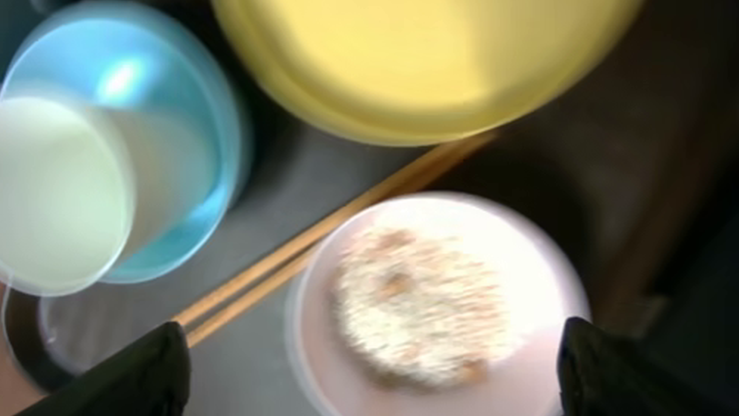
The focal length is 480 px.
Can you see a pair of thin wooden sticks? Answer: Yes, I can.
Quick one: depth of the point at [44, 189]? Tell me briefly. Answer: The depth is 17.9 cm.
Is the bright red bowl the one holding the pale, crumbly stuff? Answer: No, the bowl holding the pale, crumbly stuff is whitish-pink, not bright red.
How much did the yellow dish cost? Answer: Can't tell from the photo.
Say how far point [663, 387] is from point [617, 365]. Tell me briefly. Answer: approx 0.8 cm
Compare the depth of point [663, 387] and point [47, 33]; which is closer to the camera? Tell me briefly. Answer: Looks like point [663, 387].
